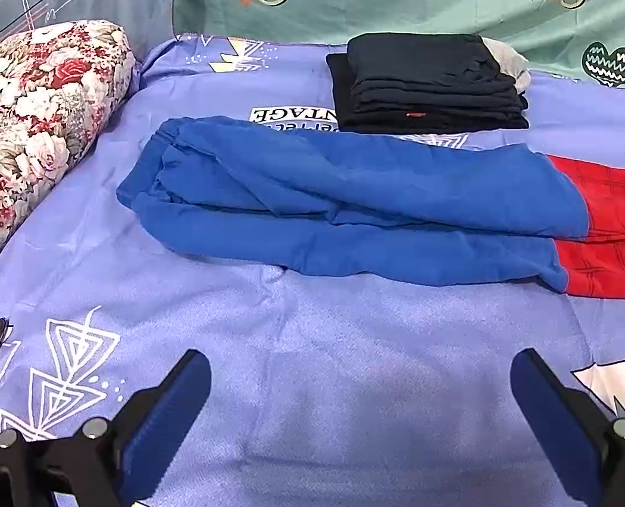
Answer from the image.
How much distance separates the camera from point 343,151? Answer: Approximately 385 mm.
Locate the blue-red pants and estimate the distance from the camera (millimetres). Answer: 389,209, 307 mm
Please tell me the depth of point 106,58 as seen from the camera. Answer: Estimated at 476 mm.
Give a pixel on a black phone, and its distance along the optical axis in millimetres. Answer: I don't see any black phone in this image.
